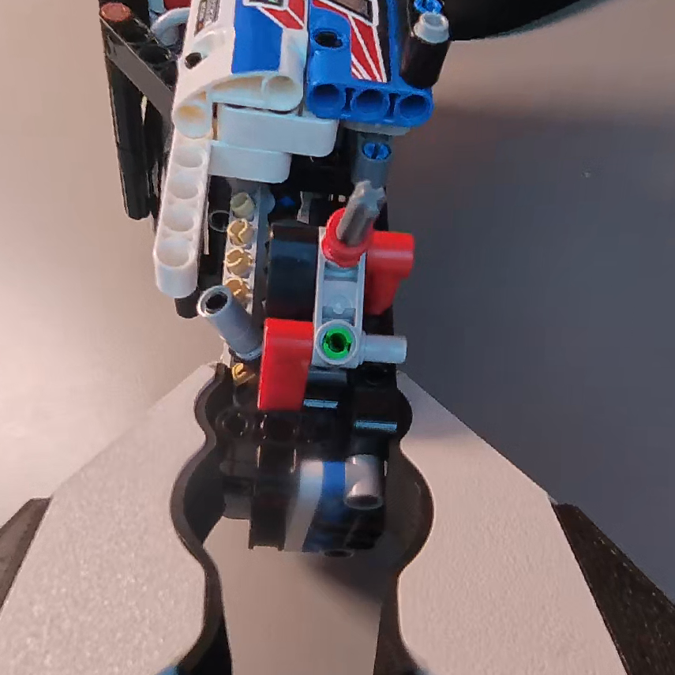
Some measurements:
the spot at (321,326) depth from viewpoint (centimeters) ... 10.7
the spot at (119,125) range from camera (centimeters) ... 16.3
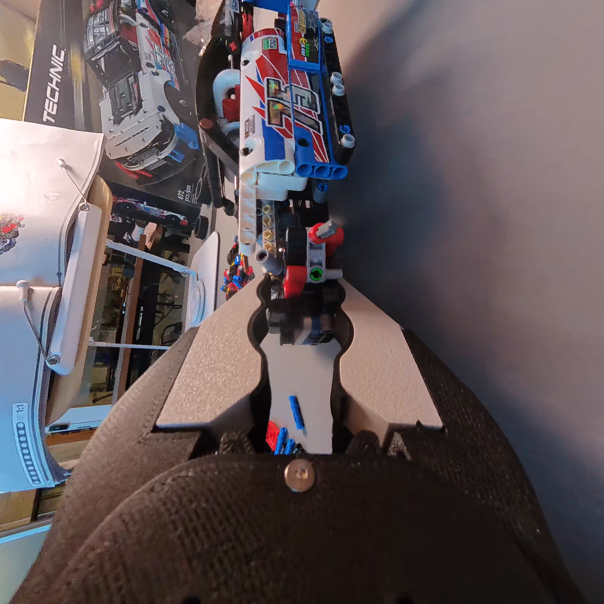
the half-built race car @ (287,137) depth from viewpoint (centimeters) ... 10.8
the spot at (31,433) range from camera (centimeters) ... 26.7
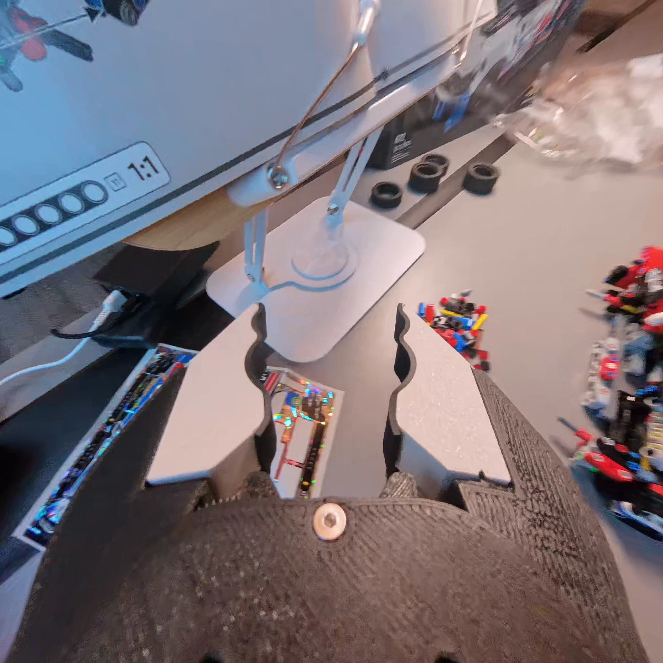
the sticker sheet @ (305,412) depth from viewpoint (centimeters) ... 23.4
the spot at (492,335) range from camera (centimeters) ... 27.2
